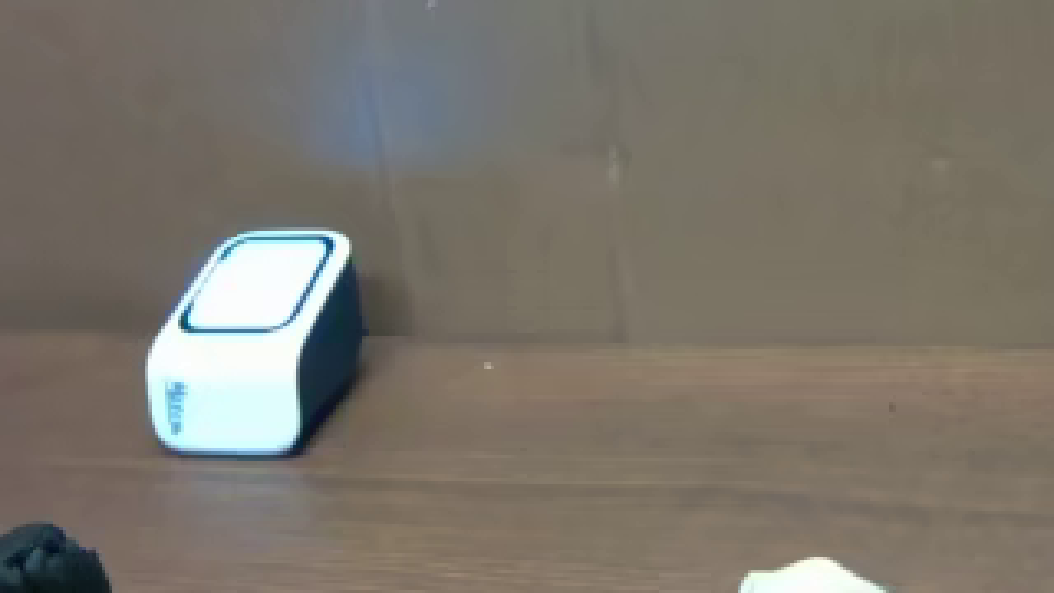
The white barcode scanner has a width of 12 centimetres.
